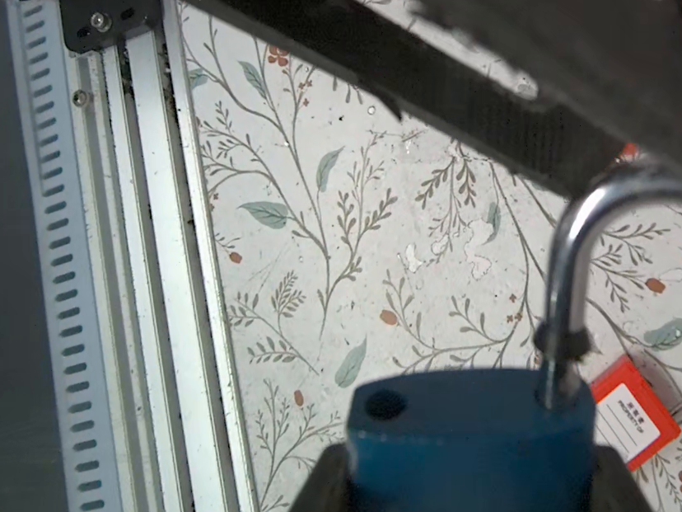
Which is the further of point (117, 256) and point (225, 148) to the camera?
point (117, 256)

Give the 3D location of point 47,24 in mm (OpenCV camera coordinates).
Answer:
(-199, -155, 427)

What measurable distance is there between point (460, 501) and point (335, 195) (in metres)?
0.265

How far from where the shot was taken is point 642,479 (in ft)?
0.890

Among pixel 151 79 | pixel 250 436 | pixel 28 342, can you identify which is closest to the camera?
pixel 250 436

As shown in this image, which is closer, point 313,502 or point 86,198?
point 313,502

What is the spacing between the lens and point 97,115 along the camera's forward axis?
1.334 ft

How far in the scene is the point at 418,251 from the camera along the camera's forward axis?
31.9 centimetres

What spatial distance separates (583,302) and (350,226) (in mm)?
262

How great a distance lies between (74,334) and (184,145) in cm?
13.5

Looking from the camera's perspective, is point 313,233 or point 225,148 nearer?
point 313,233

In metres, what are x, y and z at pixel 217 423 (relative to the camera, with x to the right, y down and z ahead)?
(-0.067, 0.090, 0.380)

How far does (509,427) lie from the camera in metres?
0.082

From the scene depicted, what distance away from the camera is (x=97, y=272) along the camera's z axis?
0.411 m

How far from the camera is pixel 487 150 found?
9.4 cm

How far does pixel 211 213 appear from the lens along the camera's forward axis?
14.86 inches

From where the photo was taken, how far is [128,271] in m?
0.401

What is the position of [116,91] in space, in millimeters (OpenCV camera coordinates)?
(-145, -106, 405)

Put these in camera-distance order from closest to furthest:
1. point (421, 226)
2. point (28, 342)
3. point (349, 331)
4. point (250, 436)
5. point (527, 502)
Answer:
point (527, 502) → point (421, 226) → point (349, 331) → point (250, 436) → point (28, 342)

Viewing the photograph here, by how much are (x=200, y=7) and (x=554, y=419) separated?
3.27 inches

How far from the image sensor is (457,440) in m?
0.082

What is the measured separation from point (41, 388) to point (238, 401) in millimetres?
144

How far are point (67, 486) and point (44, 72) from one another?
255 millimetres
